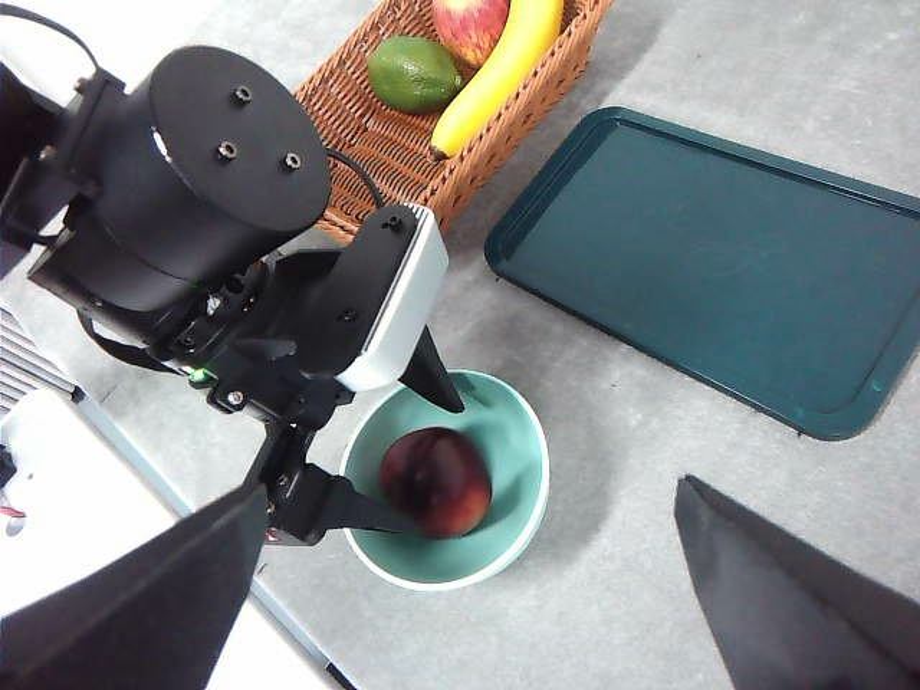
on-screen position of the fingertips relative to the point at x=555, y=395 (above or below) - below
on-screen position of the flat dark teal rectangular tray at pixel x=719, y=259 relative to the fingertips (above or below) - above
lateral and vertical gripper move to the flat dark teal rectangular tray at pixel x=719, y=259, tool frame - 15.6cm right / 2.7cm down
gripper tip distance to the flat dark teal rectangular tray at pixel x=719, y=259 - 33.6cm
